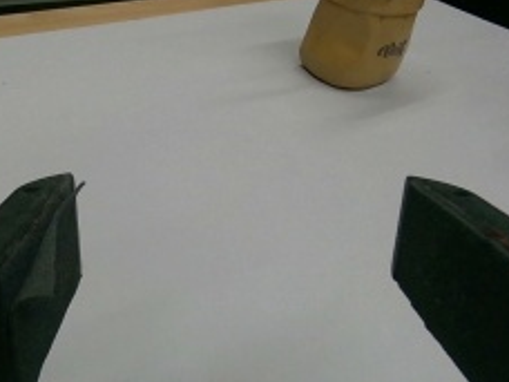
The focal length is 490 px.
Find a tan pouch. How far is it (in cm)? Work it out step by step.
Pixel: (356, 43)
Edge pixels: (318, 6), (409, 41)
Apparent size = sqrt((409 - 318)^2 + (41 - 6)^2) = 97 px
Real size: about 7.6 cm
Depth = focal length * real size / apparent size = 490 * 7.6 / 97 = 38.4 cm
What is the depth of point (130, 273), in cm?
21.8
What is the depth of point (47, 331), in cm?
8.1
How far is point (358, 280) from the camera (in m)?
0.23
